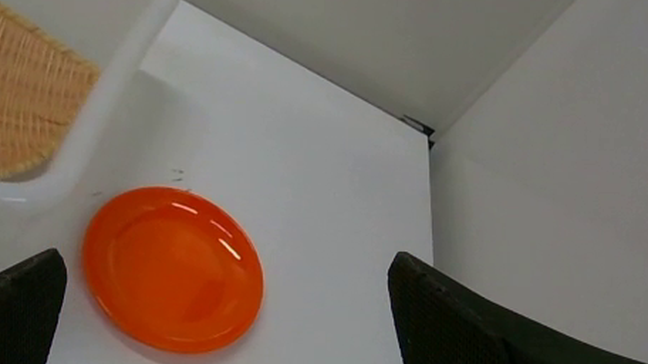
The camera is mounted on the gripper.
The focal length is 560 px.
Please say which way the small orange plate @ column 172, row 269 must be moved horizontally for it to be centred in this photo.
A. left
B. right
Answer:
B.
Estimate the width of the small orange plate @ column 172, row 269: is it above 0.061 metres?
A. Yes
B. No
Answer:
A.
